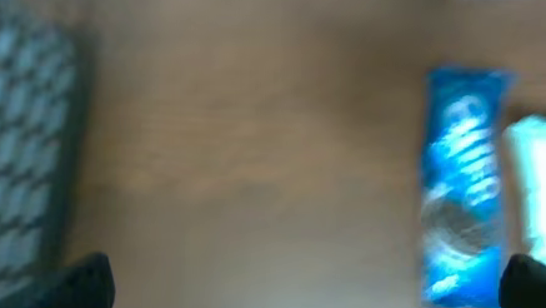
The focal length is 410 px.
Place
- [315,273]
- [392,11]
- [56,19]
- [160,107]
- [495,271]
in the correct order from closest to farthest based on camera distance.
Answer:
[495,271] → [315,273] → [392,11] → [160,107] → [56,19]

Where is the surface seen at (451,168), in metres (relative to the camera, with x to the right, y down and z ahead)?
(0.138, 0.011, 0.305)

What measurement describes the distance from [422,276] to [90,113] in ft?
1.11

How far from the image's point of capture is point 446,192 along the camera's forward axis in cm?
30.1

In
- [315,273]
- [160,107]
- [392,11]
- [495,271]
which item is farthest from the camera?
[160,107]

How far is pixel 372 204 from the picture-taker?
0.34 m

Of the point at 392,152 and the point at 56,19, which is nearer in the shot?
the point at 392,152

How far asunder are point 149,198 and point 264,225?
0.11 metres

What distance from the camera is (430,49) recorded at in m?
0.35

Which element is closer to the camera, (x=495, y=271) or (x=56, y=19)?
(x=495, y=271)

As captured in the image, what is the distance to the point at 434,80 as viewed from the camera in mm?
338

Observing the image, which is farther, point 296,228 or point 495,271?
point 296,228

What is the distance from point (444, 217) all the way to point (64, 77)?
0.35 m

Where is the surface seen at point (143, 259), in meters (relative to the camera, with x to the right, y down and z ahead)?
(-0.112, 0.091, 0.368)

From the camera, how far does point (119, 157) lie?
39.1 centimetres

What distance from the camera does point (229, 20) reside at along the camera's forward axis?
395mm

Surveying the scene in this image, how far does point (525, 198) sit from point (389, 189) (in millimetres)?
108

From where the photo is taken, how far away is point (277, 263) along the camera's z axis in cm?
34.3

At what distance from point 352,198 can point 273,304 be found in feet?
0.35

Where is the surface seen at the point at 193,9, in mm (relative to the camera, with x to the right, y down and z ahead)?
(-80, -145, 406)

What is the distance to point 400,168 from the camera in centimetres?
33.6

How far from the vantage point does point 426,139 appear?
325mm

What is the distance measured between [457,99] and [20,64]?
35.2cm
